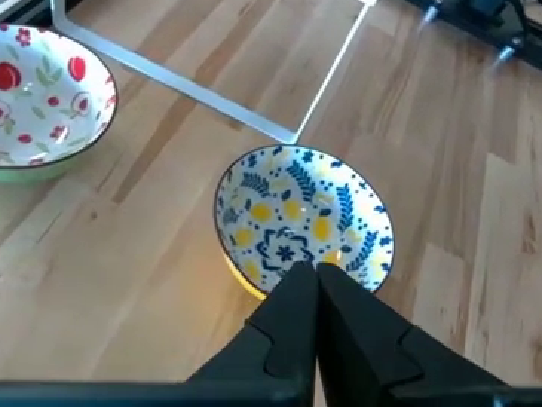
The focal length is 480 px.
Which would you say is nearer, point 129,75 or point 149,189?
point 149,189

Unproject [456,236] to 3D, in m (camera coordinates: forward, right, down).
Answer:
(0.408, 0.159, 0.029)

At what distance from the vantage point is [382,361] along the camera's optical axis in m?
0.063

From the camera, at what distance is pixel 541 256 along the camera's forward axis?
425 mm

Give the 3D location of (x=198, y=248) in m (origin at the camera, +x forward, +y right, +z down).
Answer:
(0.331, -0.050, 0.031)

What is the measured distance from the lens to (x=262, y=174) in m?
0.334

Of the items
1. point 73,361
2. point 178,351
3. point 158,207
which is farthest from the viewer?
point 158,207

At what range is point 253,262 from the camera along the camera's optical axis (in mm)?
326

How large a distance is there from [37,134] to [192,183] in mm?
111

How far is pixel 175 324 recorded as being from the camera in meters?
0.298

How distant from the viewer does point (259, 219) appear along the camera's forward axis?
342mm

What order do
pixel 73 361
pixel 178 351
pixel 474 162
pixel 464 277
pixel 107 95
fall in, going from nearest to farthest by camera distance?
pixel 73 361, pixel 178 351, pixel 107 95, pixel 464 277, pixel 474 162

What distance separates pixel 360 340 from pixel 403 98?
1.506ft

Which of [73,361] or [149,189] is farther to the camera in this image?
[149,189]

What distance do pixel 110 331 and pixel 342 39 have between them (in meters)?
0.387

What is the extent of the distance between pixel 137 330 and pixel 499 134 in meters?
0.419

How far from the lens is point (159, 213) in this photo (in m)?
0.339

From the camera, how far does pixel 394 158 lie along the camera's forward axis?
1.446ft

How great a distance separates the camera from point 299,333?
7.0cm

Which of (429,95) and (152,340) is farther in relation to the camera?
(429,95)

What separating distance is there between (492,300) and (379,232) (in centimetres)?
13.3

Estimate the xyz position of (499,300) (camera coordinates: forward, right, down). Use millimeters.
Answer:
(383, 184, 78)

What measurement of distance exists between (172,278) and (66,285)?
2.53 inches
